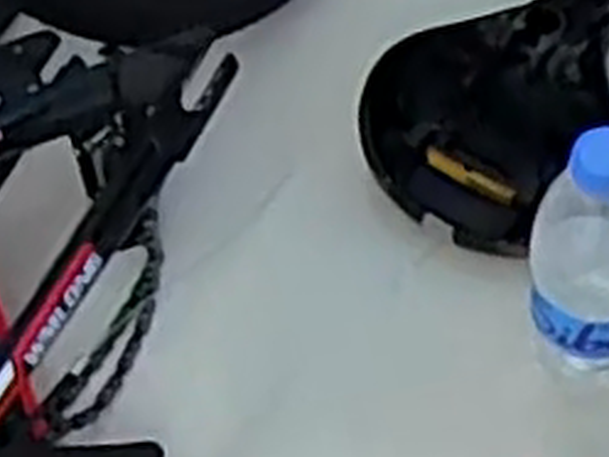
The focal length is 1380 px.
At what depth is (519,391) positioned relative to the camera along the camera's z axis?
77.6cm

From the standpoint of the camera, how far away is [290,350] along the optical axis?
804 mm

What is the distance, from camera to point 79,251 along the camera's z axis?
0.64 m

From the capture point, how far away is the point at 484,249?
81.1 cm

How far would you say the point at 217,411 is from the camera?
0.79 metres

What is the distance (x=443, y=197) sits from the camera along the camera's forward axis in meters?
0.83

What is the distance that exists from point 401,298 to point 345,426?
83 millimetres

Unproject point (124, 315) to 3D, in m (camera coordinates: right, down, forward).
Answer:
(-0.105, 0.051, 0.819)

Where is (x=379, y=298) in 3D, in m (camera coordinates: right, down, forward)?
(0.044, 0.041, 0.814)

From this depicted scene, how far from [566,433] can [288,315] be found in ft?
0.57

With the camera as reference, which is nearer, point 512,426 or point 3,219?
point 512,426

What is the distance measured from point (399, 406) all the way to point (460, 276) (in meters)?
0.09

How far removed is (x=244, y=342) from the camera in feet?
2.65

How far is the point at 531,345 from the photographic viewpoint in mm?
782

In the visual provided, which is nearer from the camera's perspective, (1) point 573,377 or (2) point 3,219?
(1) point 573,377

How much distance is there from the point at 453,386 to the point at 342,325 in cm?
7.5

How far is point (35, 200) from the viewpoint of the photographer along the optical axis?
0.84 m

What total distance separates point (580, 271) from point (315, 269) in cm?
16.9

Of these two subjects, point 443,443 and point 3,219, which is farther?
point 3,219

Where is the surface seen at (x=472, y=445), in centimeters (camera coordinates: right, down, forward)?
(9.4, 12.2, 77.0)

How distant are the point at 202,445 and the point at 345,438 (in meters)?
0.08
